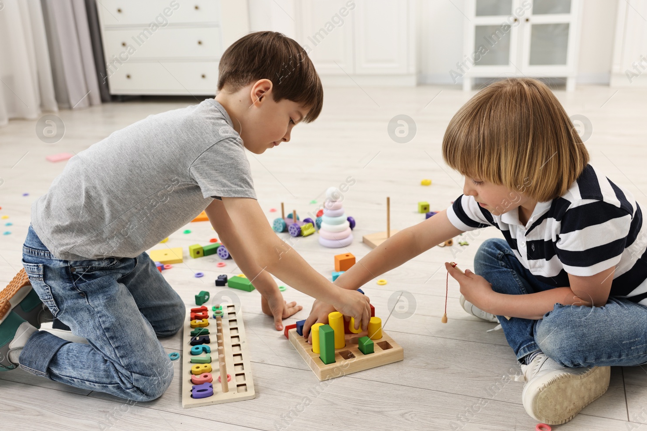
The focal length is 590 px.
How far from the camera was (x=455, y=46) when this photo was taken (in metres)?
3.84

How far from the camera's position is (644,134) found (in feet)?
7.67

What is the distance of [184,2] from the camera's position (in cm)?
334

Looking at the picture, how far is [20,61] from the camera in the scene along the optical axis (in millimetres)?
3033

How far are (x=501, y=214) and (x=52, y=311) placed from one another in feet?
2.31

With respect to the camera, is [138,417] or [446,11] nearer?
[138,417]

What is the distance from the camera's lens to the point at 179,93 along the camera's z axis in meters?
3.52

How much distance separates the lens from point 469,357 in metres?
0.97

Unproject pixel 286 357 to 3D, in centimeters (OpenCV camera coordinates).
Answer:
(-6, 24, 99)

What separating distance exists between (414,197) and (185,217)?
3.14ft

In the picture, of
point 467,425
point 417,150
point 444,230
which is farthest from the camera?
point 417,150

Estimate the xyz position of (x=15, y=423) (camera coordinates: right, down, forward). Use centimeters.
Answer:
(-44, 30, 84)

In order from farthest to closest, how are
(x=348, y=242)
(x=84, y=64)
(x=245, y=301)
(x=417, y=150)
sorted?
1. (x=84, y=64)
2. (x=417, y=150)
3. (x=348, y=242)
4. (x=245, y=301)

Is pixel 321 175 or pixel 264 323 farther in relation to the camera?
pixel 321 175

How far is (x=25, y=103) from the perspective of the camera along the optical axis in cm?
313

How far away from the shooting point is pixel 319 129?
2732 mm

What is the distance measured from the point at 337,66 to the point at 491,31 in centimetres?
102

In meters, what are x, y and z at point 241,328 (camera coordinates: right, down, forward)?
(-0.15, 0.21, 1.07)

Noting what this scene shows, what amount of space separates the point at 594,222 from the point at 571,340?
0.16 metres

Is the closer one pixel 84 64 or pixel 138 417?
pixel 138 417

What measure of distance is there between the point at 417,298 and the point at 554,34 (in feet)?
8.93

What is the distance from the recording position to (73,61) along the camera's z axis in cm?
337

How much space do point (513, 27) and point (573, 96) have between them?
1.74 feet
